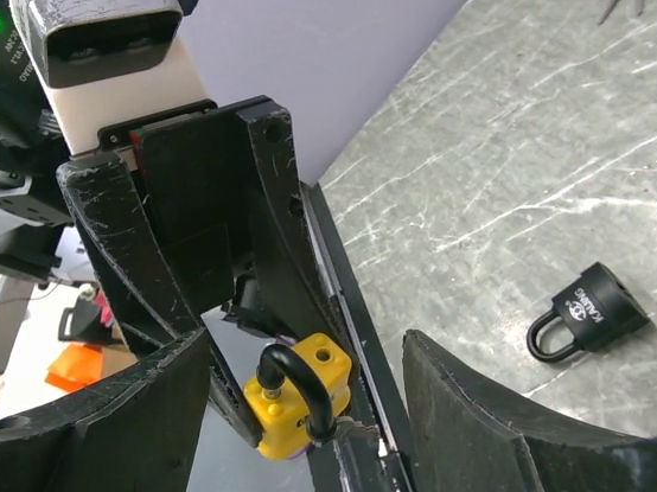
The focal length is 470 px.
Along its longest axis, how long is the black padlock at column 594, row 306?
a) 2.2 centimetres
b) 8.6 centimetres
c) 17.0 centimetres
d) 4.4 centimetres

b

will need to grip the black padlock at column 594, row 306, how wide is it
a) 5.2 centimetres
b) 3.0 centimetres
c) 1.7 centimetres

a

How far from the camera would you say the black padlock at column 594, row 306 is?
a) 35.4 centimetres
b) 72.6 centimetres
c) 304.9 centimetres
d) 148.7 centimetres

a

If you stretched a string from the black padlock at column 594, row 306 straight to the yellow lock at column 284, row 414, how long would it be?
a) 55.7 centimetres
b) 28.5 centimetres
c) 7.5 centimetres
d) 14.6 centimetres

b

